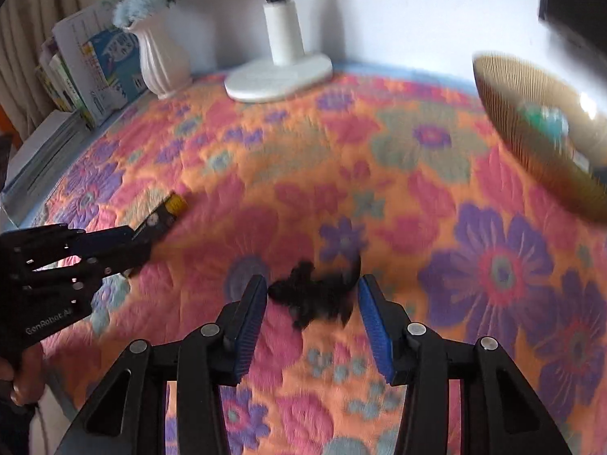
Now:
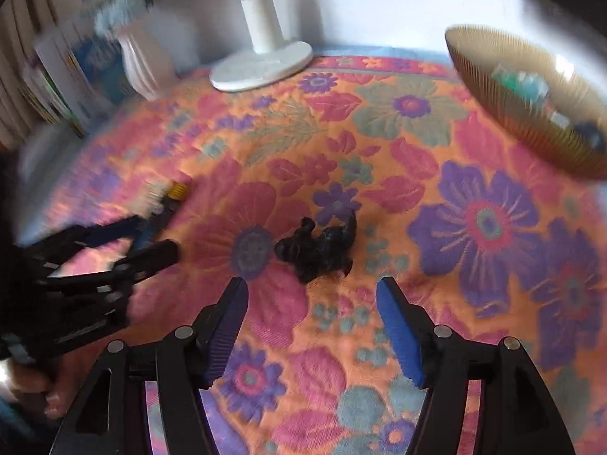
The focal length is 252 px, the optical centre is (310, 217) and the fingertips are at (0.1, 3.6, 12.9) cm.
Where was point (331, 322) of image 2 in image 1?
[324, 368]
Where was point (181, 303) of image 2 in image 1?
[168, 326]
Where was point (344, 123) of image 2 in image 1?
[360, 149]
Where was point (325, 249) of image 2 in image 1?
[325, 291]
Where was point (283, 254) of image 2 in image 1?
[280, 292]
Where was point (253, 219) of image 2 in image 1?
[252, 247]
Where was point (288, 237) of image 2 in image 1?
[285, 276]
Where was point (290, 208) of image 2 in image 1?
[293, 240]
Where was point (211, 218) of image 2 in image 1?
[208, 239]
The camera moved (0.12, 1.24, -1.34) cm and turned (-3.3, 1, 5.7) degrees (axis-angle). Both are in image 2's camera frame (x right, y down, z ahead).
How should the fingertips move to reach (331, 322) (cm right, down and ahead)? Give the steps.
Same point in image 1: (324, 368)
Lens distortion: too large to triangulate
Depth: about 12.6 cm
Right of the camera: about 1.1 cm
Down from the camera: about 5.6 cm
Offset = (right, down, depth) - fingertips = (1.1, 5.6, 12.6) - (0.1, 3.6, 12.9) = (1.0, 2.0, -0.3) cm
Is that point where the fingertips would close? no
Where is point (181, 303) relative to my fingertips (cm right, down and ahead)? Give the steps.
Same point in image 1: (168, 326)
Lens distortion: too large to triangulate
Depth: about 14.2 cm
Right of the camera: about -8.4 cm
Down from the camera: about 5.6 cm
Offset = (right, down, depth) - fingertips = (-8.4, 5.6, 14.2) - (0.1, 3.6, 12.9) = (-8.5, 2.0, 1.3) cm
Is that point where the fingertips would close? no
